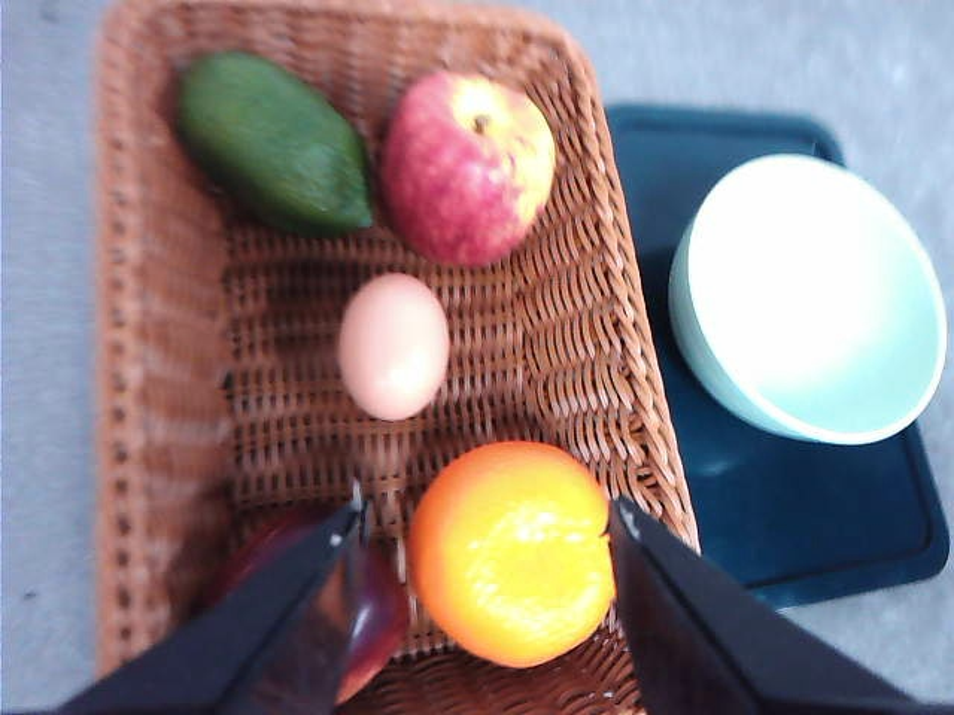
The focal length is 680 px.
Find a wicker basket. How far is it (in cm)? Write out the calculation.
Location: (230, 423)
Endpoints: (99, 340), (626, 226)
Span in pixels = √((626 − 99)² + (340 − 226)²) = 539 px
True span ≈ 20.1 cm
Distance = focal length × true span / span in pixels = 680 × 20.1 / 539 = 25.4 cm
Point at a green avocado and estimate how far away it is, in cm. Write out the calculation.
Location: (257, 127)
Endpoints: (237, 197), (321, 96)
Span in pixels = √((321 − 237)² + (197 − 96)²) = 131 px
True span ≈ 5.1 cm
Distance = focal length × true span / span in pixels = 680 × 5.1 / 131 = 26.5 cm
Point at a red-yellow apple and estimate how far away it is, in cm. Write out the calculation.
Location: (468, 160)
Endpoints: (436, 259), (495, 82)
Span in pixels = √((495 − 436)² + (259 − 82)²) = 187 px
True span ≈ 7.5 cm
Distance = focal length × true span / span in pixels = 680 × 7.5 / 187 = 27.3 cm
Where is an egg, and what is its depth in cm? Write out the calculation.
Location: (392, 338)
Endpoints: (393, 273), (393, 419)
Span in pixels = 419 − 273 = 146 px
True span ≈ 5.8 cm
Distance = focal length × true span / span in pixels = 680 × 5.8 / 146 = 27.0 cm
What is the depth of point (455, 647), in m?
0.270
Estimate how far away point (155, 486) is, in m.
0.215
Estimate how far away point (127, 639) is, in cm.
19.6
